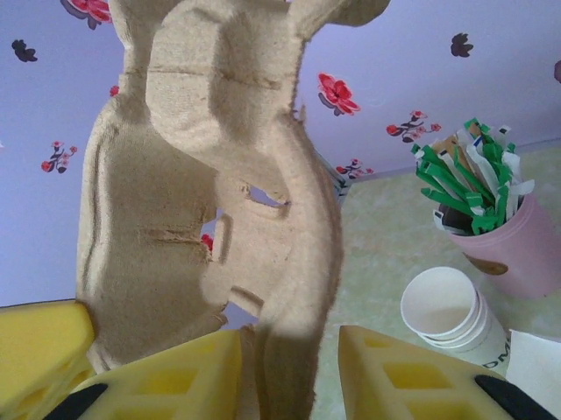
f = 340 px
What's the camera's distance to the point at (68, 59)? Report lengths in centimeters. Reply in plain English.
Along the camera's viewing axis, the point at (68, 59) is 55.5 centimeters out.

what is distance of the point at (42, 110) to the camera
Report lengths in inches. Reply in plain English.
The point at (42, 110) appears at a camera distance of 20.6 inches.

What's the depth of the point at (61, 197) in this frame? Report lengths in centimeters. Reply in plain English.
The distance from the camera to the point at (61, 197) is 53.7 centimeters.

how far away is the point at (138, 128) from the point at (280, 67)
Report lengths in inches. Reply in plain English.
The Euclidean distance from the point at (280, 67) to the point at (138, 128) measures 2.2 inches.

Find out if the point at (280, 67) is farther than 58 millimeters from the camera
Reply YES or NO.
YES

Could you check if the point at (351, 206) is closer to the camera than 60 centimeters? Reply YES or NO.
NO

